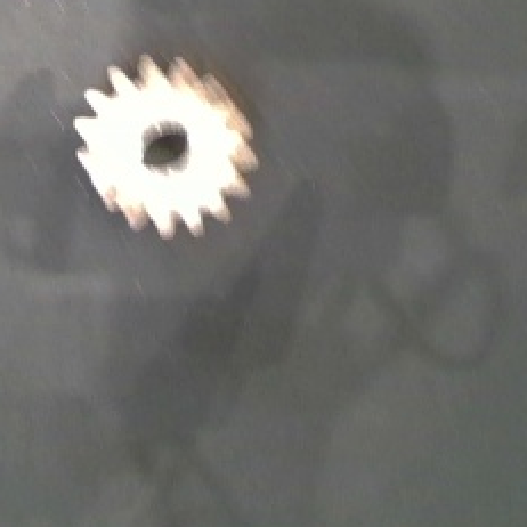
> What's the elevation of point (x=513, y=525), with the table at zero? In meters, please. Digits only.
0.00
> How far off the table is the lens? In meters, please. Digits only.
0.20
